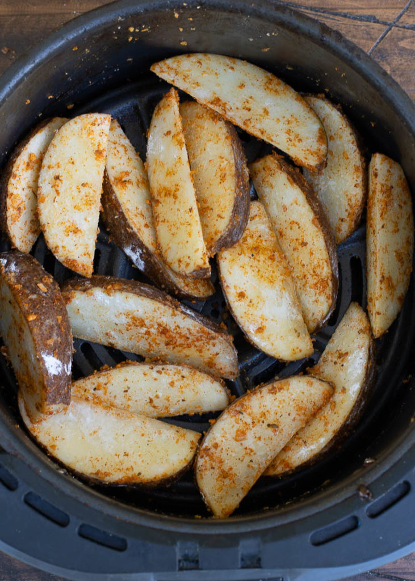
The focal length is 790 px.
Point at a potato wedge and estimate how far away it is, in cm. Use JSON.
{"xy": [175, 193], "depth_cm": 40.7}
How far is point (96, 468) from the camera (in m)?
0.392
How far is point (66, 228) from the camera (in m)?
0.407
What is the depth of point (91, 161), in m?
0.405
